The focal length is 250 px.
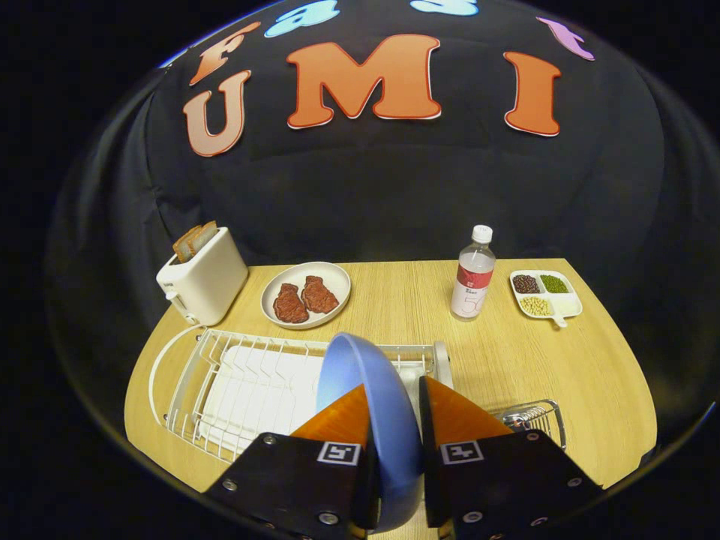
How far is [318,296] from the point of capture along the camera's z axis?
476 millimetres

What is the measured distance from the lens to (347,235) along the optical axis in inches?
25.15

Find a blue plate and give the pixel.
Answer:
[362,375]

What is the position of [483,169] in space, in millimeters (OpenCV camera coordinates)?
(267, -268, 461)

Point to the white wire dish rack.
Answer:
(250,382)

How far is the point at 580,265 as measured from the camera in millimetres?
560

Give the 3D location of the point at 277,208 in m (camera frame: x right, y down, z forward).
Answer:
(-0.225, -0.187, 0.619)

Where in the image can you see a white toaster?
(205, 278)

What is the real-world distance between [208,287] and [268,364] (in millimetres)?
214

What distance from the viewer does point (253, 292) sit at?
0.535m

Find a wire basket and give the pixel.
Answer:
(538, 416)

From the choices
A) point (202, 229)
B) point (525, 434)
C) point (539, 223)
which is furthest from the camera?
point (539, 223)

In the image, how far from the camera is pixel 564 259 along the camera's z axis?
1.683ft

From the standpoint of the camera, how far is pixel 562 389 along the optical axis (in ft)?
0.813

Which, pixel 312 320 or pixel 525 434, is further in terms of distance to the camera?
pixel 312 320

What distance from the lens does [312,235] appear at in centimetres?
65.8

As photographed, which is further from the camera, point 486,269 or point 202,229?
point 202,229

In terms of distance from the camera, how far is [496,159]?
1.435 ft

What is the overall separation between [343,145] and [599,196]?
0.694 metres

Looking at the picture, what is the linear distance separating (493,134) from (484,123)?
0.119 ft

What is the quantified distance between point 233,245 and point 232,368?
1.052 feet

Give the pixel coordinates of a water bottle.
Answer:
(473,273)
